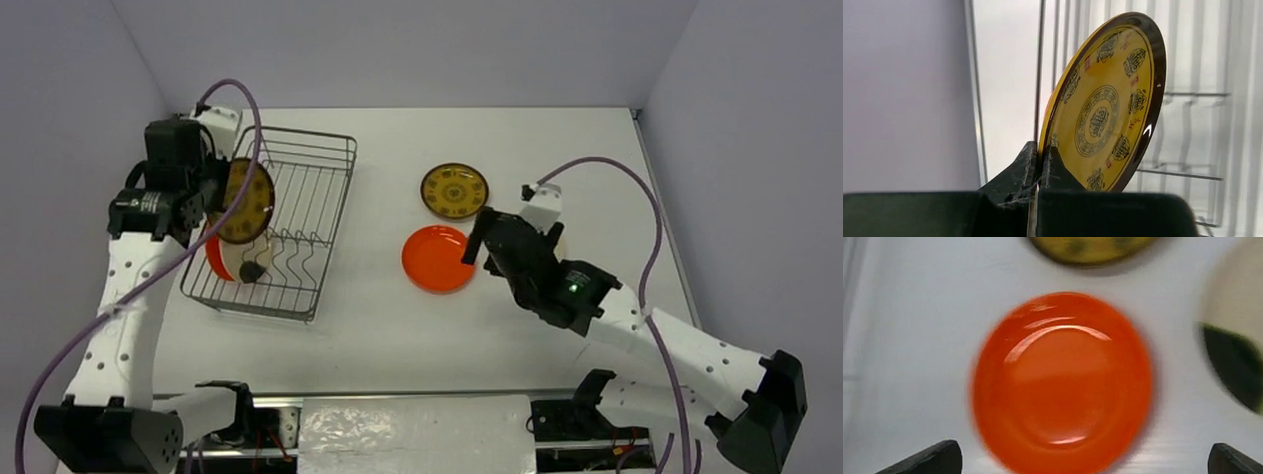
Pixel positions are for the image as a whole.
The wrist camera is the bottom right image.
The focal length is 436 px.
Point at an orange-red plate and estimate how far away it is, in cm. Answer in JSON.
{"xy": [1061, 385], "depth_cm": 34.8}
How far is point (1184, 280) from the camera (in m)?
0.339
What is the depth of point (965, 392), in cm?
38.0
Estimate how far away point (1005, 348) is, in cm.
36.3
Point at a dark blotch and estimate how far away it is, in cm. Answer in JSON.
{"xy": [1238, 367], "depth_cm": 30.5}
